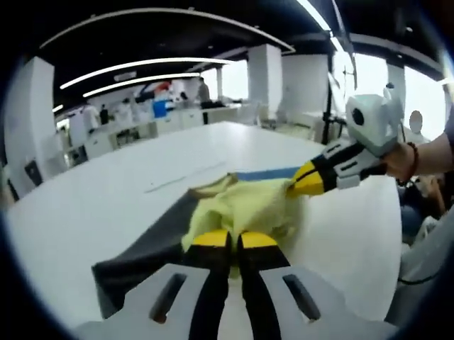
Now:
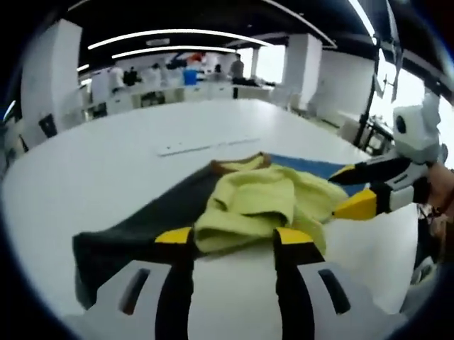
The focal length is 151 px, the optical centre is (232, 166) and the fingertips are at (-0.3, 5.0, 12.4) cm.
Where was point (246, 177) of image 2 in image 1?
[219, 197]
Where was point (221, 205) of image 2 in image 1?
[202, 225]
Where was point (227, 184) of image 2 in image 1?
[204, 206]
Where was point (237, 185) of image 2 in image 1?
[212, 205]
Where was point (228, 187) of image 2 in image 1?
[205, 208]
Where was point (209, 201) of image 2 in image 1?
[192, 223]
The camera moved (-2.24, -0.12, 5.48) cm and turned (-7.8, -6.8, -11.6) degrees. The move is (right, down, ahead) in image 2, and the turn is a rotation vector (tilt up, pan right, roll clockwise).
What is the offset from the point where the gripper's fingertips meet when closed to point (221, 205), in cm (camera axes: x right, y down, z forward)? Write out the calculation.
In image 1: (202, 225)
Lens distortion: too large to triangulate
Depth by eye ≈ 18.7 cm
Right of the camera ≈ -1.4 cm
Down from the camera ≈ 5.0 cm
From the fingertips = (right, down, depth) - fingertips = (-1.4, 5.0, 18.7) - (-0.3, 5.0, 12.4) = (-1.1, 0.0, 6.3) cm
If I closed now, would that point be between the fingertips? no
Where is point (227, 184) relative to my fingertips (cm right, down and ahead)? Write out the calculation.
In image 1: (204, 206)
Lens distortion: too large to triangulate
Depth by eye ≈ 20.7 cm
Right of the camera = (x - centre x) · depth / focal length = (227 - 232) · 20.7 / 151 = -0.7 cm
Down from the camera = (y - centre y) · depth / focal length = (184 - 166) · 20.7 / 151 = 2.5 cm
From the fingertips = (right, down, depth) - fingertips = (-0.7, 2.5, 20.7) - (-0.3, 5.0, 12.4) = (-0.4, -2.5, 8.3) cm
If I closed now, would that point be between the fingertips? no
